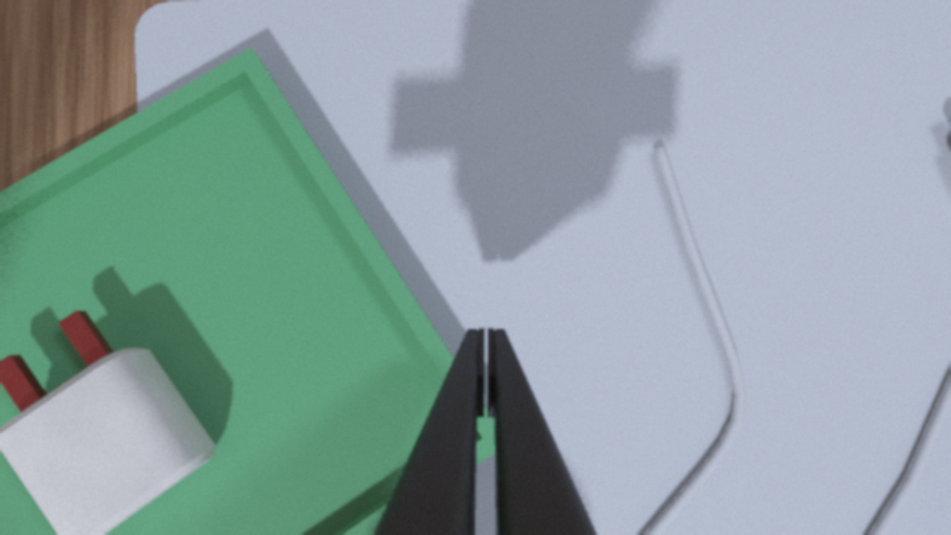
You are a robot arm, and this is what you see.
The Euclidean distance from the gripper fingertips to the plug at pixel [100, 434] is 108 mm.
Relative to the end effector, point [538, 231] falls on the right.
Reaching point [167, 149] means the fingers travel 104 mm to the left, 41 mm up and 51 mm forward.
